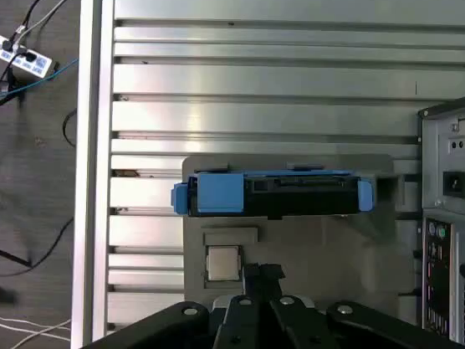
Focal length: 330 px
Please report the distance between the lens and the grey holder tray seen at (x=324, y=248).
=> about 33.7 centimetres
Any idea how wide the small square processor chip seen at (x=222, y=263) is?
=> about 3.6 centimetres
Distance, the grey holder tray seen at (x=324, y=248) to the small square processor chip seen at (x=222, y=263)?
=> about 10.3 centimetres
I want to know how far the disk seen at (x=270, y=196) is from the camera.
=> about 19.2 centimetres
